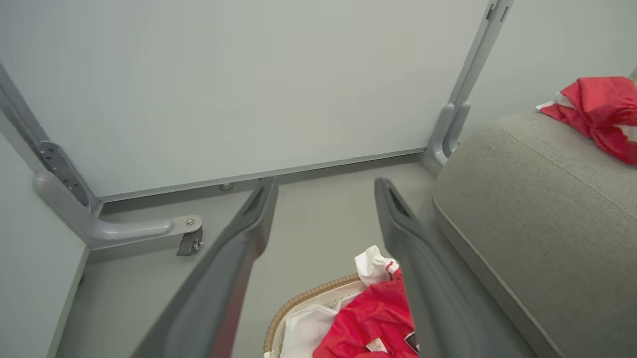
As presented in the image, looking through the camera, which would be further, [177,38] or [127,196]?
[127,196]

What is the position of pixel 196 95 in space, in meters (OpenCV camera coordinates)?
(-0.249, -0.147, 0.476)

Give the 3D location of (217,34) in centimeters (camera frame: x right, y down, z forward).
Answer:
(-18.6, -24.1, 42.3)

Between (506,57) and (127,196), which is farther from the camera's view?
(506,57)

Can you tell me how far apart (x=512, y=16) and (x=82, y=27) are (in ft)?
3.05

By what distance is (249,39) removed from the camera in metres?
0.45

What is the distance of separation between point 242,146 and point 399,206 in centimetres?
55.0

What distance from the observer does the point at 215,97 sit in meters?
0.49

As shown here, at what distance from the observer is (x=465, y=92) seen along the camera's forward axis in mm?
726

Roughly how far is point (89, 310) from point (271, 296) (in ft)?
1.16

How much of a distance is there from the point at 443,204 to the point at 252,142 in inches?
18.56

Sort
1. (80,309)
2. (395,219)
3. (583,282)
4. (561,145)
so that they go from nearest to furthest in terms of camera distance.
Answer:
(395,219), (583,282), (561,145), (80,309)

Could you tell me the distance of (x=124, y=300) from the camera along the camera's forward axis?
1.494 feet

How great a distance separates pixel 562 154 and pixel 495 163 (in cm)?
9.1

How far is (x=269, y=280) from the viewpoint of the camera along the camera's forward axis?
516 mm

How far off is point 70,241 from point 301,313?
43.1 cm

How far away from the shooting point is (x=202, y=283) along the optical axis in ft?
0.20

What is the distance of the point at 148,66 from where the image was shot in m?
0.42

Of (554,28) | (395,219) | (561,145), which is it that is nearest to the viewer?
(395,219)

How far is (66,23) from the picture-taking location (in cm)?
33.9

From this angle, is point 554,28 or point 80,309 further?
point 554,28

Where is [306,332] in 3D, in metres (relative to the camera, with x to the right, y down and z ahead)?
(-0.022, 0.255, 0.368)

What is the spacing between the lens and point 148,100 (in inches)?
17.72
